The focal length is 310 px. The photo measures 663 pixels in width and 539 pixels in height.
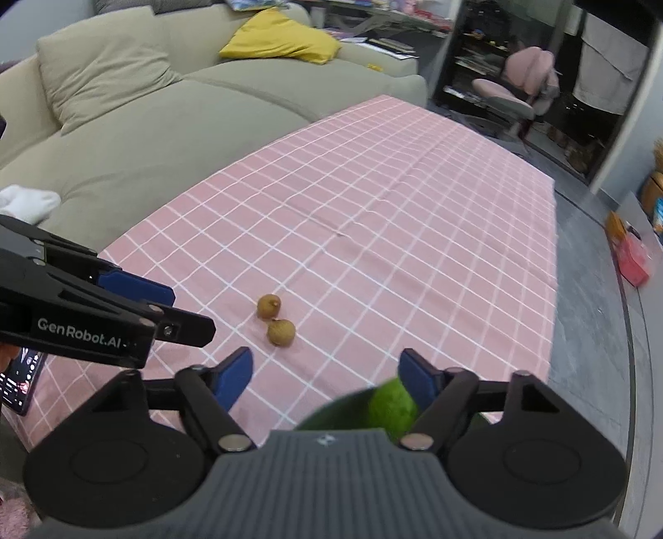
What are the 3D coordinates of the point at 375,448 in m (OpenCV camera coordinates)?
(0.009, 0.032, 0.052)

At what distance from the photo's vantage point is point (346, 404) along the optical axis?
200 mm

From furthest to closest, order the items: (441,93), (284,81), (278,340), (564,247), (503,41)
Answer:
(441,93) → (503,41) → (564,247) → (284,81) → (278,340)

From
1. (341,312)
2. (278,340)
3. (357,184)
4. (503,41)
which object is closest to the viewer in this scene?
(278,340)

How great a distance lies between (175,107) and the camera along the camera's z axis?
0.617 m

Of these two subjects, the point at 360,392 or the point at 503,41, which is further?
the point at 503,41

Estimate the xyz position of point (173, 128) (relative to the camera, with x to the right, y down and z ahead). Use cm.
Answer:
(-33.5, -32.8, 55.2)

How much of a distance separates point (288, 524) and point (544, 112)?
7.741 ft

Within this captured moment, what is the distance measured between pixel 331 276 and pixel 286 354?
0.113 meters

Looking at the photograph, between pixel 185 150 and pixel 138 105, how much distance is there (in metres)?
0.336

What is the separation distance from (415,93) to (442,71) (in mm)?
1311

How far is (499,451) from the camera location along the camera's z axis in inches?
1.85

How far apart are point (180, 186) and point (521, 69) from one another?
2236 mm

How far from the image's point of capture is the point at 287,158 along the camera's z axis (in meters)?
0.522

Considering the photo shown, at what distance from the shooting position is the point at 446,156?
63.4 cm

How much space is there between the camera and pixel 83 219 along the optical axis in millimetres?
372

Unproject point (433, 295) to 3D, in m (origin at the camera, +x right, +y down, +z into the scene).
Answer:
(0.131, 0.020, 0.370)

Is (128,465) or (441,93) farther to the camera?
(441,93)

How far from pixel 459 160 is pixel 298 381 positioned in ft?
2.018

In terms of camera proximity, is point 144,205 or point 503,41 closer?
point 144,205

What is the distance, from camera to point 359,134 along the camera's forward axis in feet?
2.062

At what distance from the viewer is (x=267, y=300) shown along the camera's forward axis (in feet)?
1.012

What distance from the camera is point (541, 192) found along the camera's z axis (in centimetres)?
64.2
